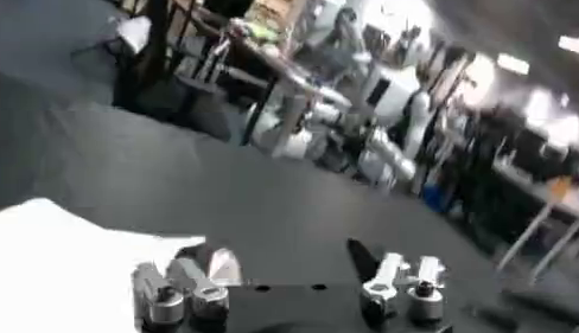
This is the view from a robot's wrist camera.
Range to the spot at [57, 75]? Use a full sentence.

The camera is separated from the spot at [57, 75] by 2.62 metres.

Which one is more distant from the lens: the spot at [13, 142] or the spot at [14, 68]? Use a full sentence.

Comparing how far the spot at [13, 142] and the spot at [14, 68] are from the camera, the farther is the spot at [14, 68].

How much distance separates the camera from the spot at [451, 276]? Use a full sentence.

Judging by eye, the spot at [451, 276] is 0.62 metres from the camera.

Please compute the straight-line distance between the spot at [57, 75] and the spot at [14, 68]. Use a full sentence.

Measured in 3D, the distance from the spot at [57, 75] to the spot at [14, 68] is 0.27 metres.

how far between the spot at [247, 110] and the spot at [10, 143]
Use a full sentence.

The spot at [247, 110] and the spot at [10, 143] are 3.47 metres apart.

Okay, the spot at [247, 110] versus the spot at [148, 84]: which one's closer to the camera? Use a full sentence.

Of the spot at [247, 110] and the spot at [148, 84], the lower depth value goes to the spot at [148, 84].

